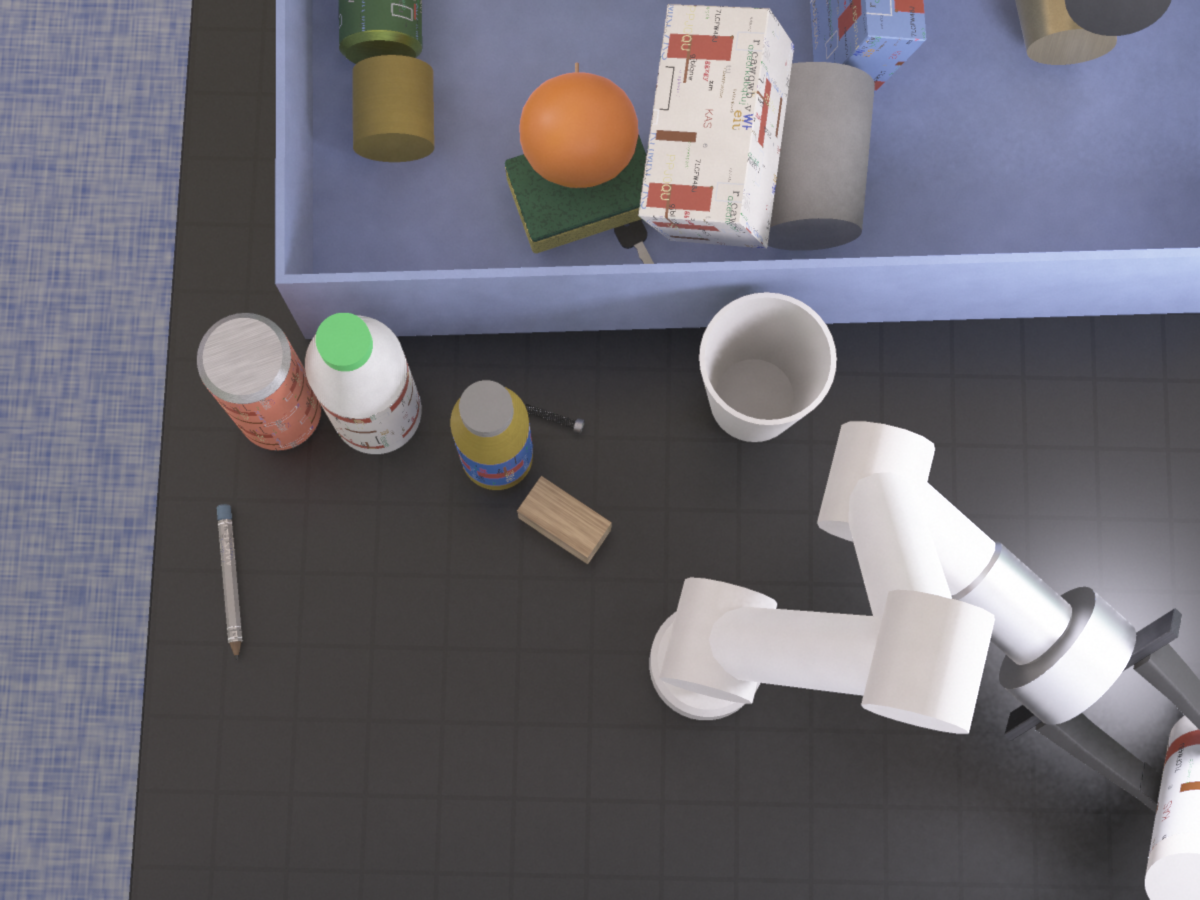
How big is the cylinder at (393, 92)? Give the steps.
Real span ~ 6.8 cm
Endpoints: (393, 55), (393, 161)
Span in pixels = 161 - 55 = 106 px
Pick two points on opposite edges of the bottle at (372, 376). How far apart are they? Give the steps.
Real span ~ 5.4 cm
Endpoints: (320, 403), (405, 361)
Span in pixels = sqrt((405 - 320)**2 + (403 - 361)**2) = 95 px
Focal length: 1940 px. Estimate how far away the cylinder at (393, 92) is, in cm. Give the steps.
Distance from the camera = focal length * real span / span in pixels = 1940 * 6.8 / 106 = 124.5 cm
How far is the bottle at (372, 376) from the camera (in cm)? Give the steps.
Distance from the camera = focal length * real span / span in pixels = 1940 * 5.4 / 95 = 110.3 cm
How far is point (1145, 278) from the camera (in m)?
1.162
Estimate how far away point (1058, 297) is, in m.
1.196
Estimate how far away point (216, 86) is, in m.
1.269
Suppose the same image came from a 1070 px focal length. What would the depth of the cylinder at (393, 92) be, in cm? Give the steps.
Distance from the camera = focal length * real span / span in pixels = 1070 * 6.8 / 106 = 68.6 cm
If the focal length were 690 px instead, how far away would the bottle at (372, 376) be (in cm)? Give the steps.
Distance from the camera = focal length * real span / span in pixels = 690 * 5.4 / 95 = 39.2 cm
